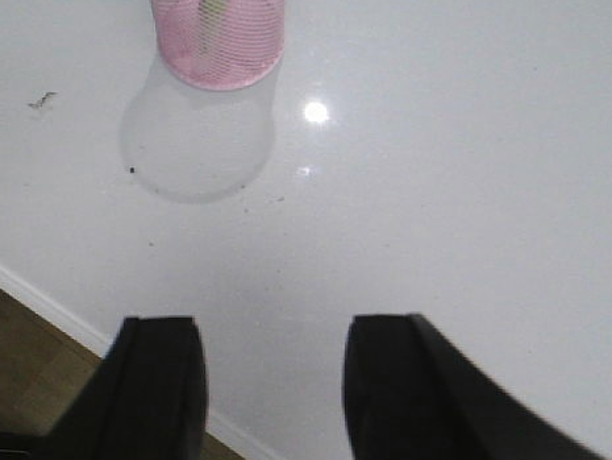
Which is closest to the camera between point (104, 386) and point (94, 208)?
=> Point (104, 386).
What depth would a depth sensor at the camera report for point (348, 46)?
=> 0.415 metres.
For this image, is point (162, 124) less than 0.83 metres away from the camera? Yes or no?
=> Yes.
Estimate how far from the lens point (88, 190) is.
=> 0.364 metres.
does point (62, 190) sit further than 0.7 metres away from the lens
Yes or no?
=> No.
